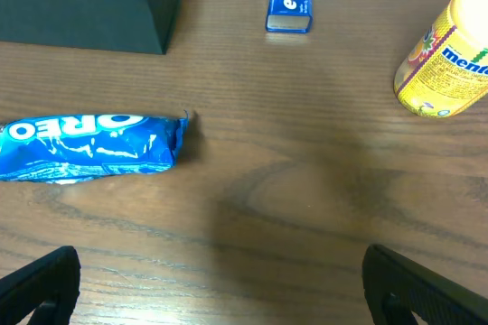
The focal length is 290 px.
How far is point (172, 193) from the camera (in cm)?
21.3
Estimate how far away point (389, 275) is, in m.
0.08
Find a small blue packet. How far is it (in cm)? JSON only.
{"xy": [288, 19], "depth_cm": 25.2}
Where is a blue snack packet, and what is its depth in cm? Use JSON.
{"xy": [68, 149], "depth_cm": 18.3}
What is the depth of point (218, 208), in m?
0.21
